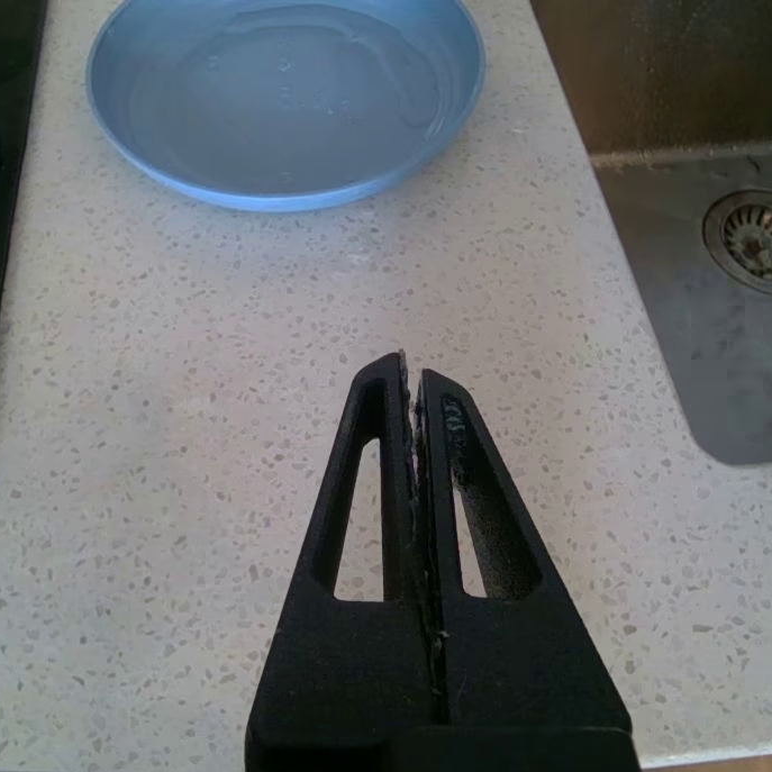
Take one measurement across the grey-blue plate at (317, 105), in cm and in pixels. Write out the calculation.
True span ~ 18.9 cm
Opposite edges: (92, 105), (473, 105)
Apparent span = 473 - 92 = 381 px
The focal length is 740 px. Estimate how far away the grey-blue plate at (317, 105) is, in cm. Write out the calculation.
Depth = focal length * true span / apparent span = 740 * 18.9 / 381 = 36.7 cm
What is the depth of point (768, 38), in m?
0.590
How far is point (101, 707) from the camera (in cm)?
25.6
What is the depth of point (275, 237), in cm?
35.2
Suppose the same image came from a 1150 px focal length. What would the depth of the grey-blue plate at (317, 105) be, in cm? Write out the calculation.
Depth = focal length * true span / apparent span = 1150 * 18.9 / 381 = 57.0 cm
